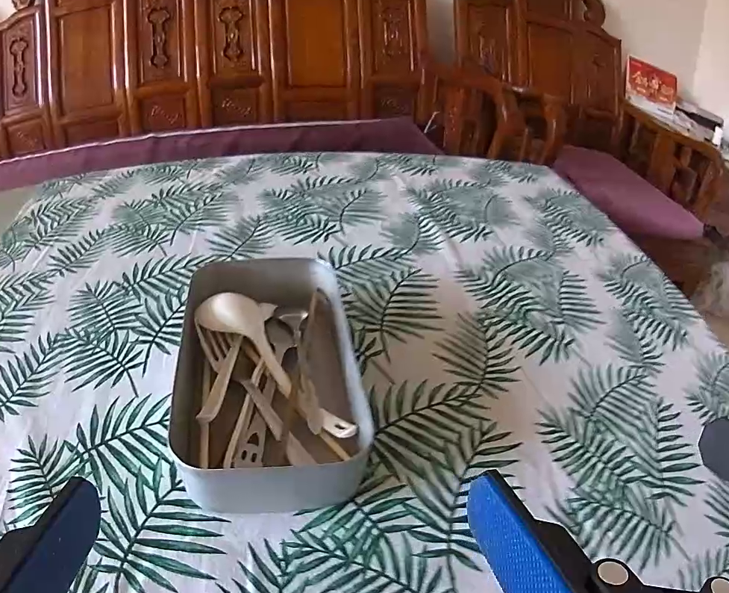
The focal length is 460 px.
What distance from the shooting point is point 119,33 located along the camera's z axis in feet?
3.580

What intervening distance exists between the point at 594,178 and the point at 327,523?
1217mm

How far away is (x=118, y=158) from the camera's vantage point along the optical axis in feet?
3.452

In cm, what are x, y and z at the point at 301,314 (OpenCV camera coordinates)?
(-5.7, 1.6, 40.8)

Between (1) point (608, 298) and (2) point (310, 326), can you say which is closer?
(2) point (310, 326)

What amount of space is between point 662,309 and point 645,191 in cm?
90.2

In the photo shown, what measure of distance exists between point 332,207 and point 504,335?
0.965 ft

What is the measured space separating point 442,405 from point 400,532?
0.115 m

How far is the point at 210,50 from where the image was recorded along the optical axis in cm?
118.3

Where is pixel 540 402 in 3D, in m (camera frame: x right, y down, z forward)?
(0.154, 0.085, 0.367)

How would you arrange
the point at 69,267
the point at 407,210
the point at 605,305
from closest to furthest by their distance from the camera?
the point at 69,267 < the point at 605,305 < the point at 407,210

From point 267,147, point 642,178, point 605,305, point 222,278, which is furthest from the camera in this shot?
point 642,178

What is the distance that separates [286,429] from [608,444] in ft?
0.878

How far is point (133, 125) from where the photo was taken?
3.985 ft

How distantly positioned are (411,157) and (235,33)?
80.2cm

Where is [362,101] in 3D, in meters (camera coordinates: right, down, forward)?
(0.012, -0.605, 1.336)

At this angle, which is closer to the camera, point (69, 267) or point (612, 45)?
point (69, 267)

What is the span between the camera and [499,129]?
909 mm

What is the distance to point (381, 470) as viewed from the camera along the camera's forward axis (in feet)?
0.985

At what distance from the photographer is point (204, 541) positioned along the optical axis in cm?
24.0

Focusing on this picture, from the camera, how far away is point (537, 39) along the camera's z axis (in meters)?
1.340

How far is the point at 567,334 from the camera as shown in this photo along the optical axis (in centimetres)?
44.5

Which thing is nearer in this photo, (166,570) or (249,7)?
(166,570)
